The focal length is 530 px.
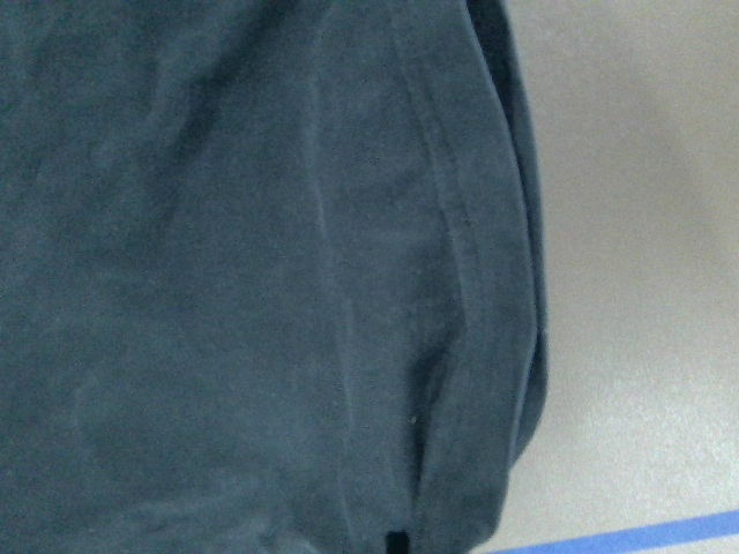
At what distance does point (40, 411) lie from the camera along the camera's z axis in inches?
7.95

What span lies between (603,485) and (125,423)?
0.578ft

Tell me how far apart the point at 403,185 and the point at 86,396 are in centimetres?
14.1

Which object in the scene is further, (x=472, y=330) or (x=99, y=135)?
(x=99, y=135)

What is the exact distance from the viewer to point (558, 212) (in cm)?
17.1

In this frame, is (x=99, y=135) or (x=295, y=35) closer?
(x=295, y=35)

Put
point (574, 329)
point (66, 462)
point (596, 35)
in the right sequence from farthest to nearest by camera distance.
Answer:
1. point (66, 462)
2. point (574, 329)
3. point (596, 35)

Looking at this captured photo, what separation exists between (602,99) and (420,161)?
0.190ft

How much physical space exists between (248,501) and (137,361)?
0.212 ft

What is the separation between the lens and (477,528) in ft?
0.50

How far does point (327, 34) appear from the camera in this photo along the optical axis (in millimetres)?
167

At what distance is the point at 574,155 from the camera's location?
0.17 m

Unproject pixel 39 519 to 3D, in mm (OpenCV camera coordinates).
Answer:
(-127, 94, 204)

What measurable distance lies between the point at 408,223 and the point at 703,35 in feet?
0.33

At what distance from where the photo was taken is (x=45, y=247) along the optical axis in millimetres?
198

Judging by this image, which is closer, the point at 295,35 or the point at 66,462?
the point at 295,35

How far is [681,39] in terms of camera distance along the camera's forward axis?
156 mm

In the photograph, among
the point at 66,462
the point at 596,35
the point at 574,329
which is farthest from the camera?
the point at 66,462

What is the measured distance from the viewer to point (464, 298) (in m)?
0.17

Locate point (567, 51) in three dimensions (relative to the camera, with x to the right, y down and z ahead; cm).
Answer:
(5.9, -6.7, 16.0)

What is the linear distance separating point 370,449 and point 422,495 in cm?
2.2

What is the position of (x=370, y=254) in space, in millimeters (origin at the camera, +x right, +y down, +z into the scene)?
(0, -7, 174)

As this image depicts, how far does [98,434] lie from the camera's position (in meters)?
0.20
